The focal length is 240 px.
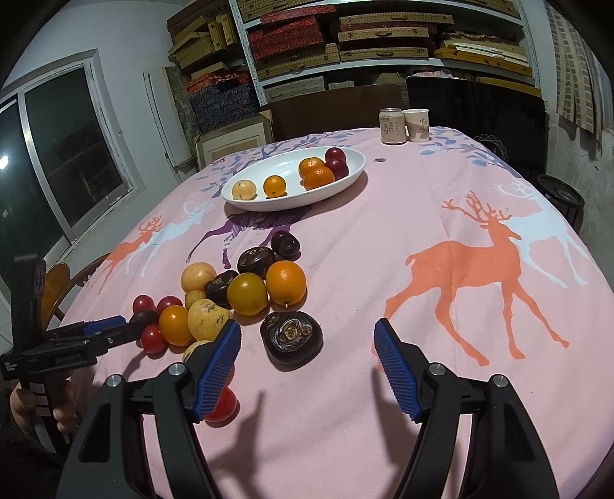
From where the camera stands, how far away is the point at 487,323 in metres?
0.143

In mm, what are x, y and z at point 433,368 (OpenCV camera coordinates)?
(45, 39, 71)

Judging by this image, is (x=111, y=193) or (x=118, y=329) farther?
(x=111, y=193)

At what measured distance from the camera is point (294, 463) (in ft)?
0.338

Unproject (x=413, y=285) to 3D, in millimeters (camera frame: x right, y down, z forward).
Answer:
(90, 20, 188)

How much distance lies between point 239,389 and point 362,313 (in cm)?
11.3

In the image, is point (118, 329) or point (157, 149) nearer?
point (118, 329)

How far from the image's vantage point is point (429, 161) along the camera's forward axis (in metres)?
0.385

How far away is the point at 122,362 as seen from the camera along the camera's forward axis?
18.2 centimetres

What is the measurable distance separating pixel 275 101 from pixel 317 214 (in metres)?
1.411

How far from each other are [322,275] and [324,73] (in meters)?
1.487

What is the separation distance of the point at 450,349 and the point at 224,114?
1.883 meters

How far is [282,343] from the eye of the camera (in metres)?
0.158

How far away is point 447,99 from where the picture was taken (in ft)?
2.963

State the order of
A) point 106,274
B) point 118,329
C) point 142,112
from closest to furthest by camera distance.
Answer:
point 118,329 → point 106,274 → point 142,112

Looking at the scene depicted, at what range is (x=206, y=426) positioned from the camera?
0.426ft

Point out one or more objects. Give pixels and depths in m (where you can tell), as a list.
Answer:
- white oval plate (345,180): 0.306 m
- paper cup (417,125): 0.465 m
- wooden chair (58,292)
- can (392,125): 0.475 m

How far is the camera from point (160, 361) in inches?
7.21
